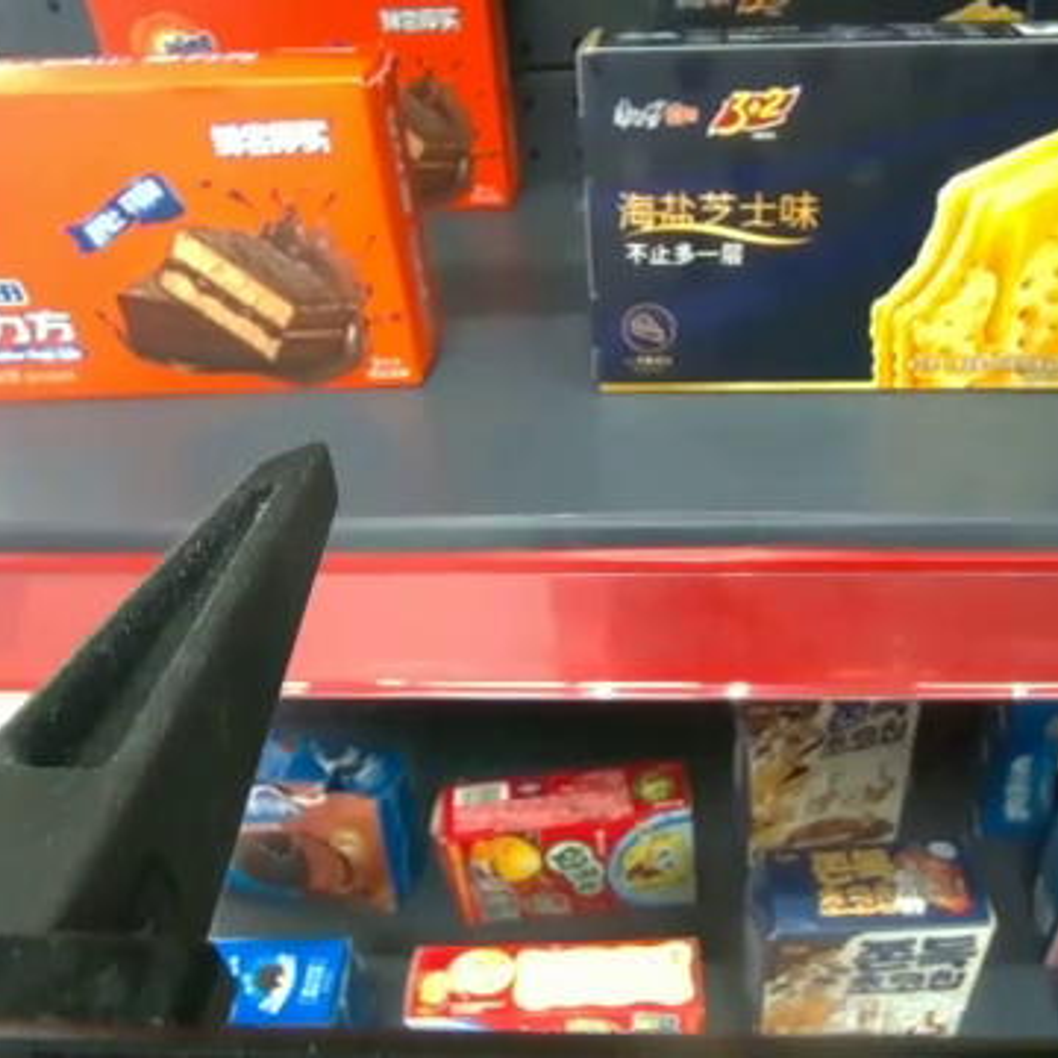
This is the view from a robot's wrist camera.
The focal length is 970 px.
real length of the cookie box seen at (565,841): 15 centimeters
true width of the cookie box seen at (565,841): 9 centimeters
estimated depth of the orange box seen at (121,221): 28 centimeters
